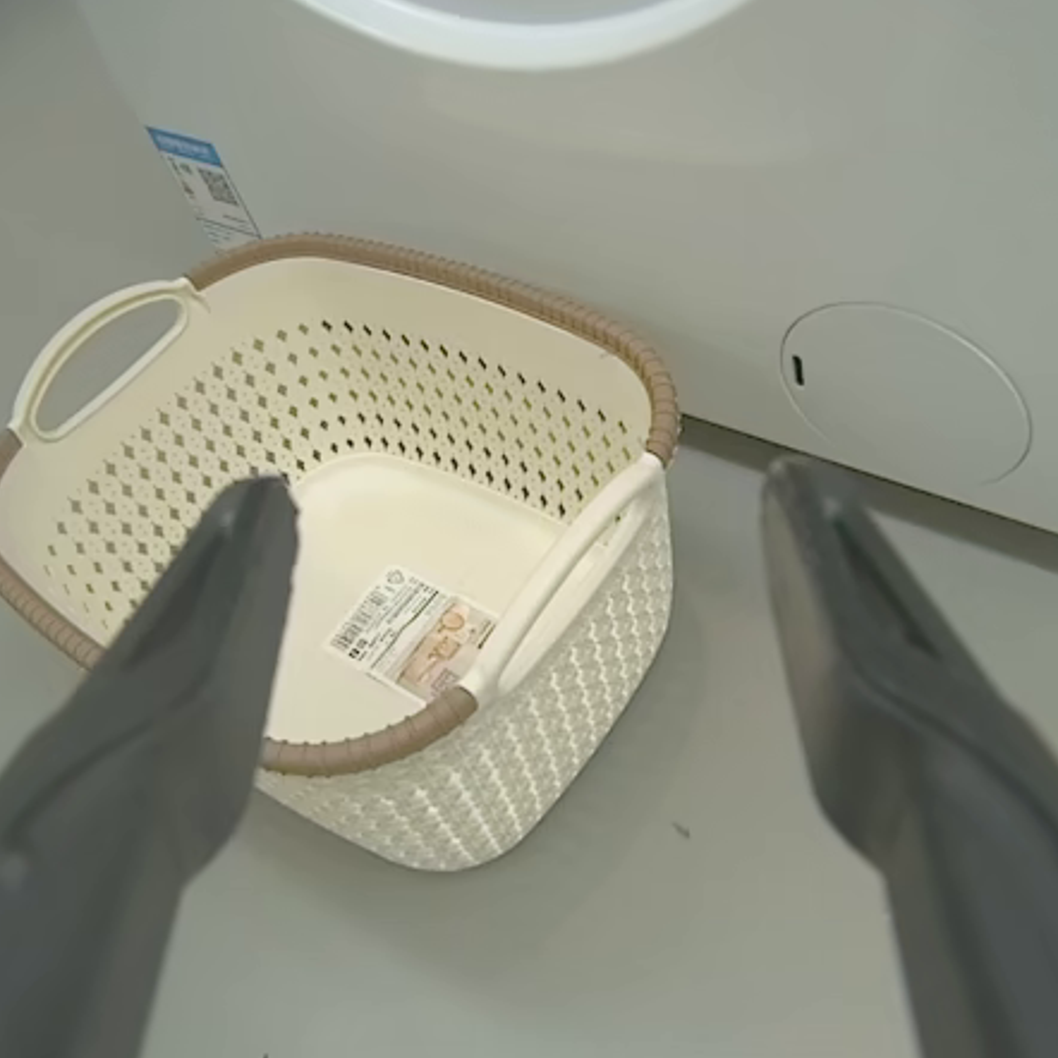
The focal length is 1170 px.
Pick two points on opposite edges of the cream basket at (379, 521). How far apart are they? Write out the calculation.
True size ≈ 32.9 cm
Endpoints: (62, 326), (641, 683)
Apparent size = √((641 − 62)² + (683 − 326)²) = 680 px
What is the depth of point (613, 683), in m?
0.506
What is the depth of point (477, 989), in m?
0.483
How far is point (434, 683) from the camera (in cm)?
58.2
